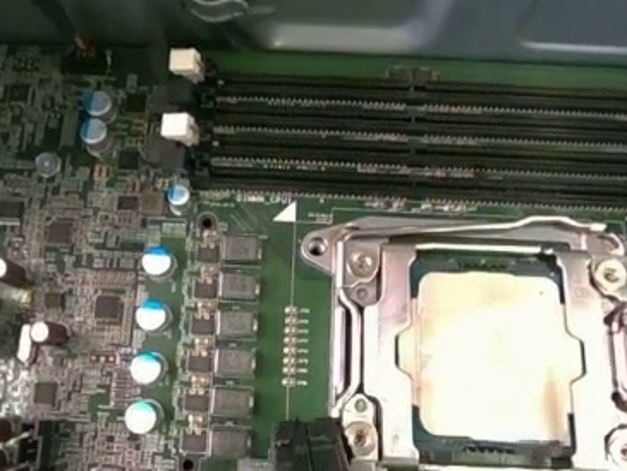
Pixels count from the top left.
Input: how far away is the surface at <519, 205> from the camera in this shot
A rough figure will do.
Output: 205 millimeters
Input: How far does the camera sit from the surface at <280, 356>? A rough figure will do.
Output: 191 millimeters
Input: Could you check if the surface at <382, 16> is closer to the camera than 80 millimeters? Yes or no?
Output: no
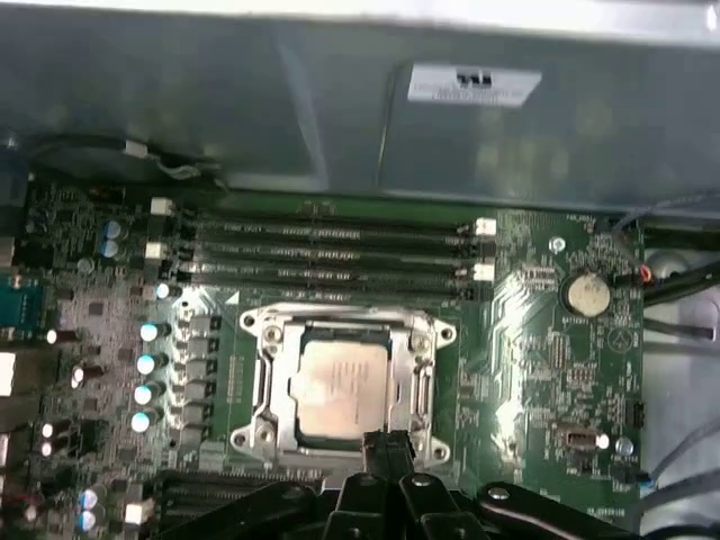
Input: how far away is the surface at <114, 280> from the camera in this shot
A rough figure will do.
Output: 214 millimeters
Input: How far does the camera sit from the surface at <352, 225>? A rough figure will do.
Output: 215 millimeters
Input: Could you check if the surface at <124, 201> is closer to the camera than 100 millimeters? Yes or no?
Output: no
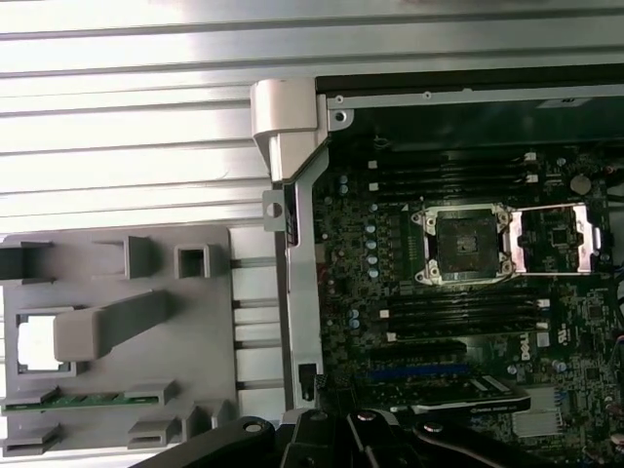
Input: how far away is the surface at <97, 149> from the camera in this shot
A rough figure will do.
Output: 381 millimeters
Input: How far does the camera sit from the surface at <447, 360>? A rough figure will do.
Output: 360 millimeters
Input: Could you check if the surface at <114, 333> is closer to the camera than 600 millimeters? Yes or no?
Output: yes
